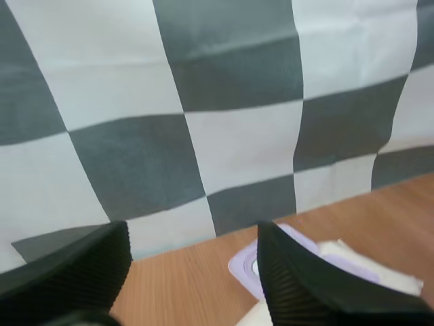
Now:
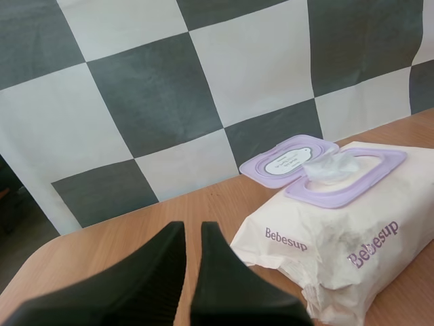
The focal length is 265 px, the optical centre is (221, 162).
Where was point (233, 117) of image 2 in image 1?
[216, 184]
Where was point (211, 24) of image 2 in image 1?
[208, 109]
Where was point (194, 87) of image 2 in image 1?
[182, 161]
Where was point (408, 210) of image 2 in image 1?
out of view
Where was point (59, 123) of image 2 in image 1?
[28, 187]
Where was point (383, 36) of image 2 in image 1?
[360, 132]
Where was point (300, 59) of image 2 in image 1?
[287, 143]
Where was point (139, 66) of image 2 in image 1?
[127, 139]
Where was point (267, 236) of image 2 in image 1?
out of view
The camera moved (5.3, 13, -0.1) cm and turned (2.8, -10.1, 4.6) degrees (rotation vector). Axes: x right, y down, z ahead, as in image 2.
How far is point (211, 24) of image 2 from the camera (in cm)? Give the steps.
Match in image 1: (208, 109)
Lens distortion: small
Corrected for the turn = (208, 109) rotated by (-2.8, 10.1, -4.6) degrees = (251, 121)
Parallax in y = 121 − 24 = 97 px
Pixels from centre = 121 − 162 = -41 px
Depth = (focal length × move down − pixels from centre × move ahead) / parallax = (265 × 13 − (-41) × (-0.1)) / 97 = (3445 − 4.1) / 97 = 3440.9 / 97 = 35.5 cm
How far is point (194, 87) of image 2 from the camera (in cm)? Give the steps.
Match in image 1: (182, 161)
Lens distortion: small
Corrected for the turn = (182, 161) rotated by (-2.8, 10.1, -4.6) degrees = (229, 175)
Parallax in y = 175 − 87 = 88 px
Pixels from centre = 175 − 162 = 13 px
Depth = (focal length × move down − pixels from centre × move ahead) / parallax = (265 × 13 − 13 × (-0.1)) / 88 = (3445 − (-1.3)) / 88 = 3446.3 / 88 = 39.2 cm
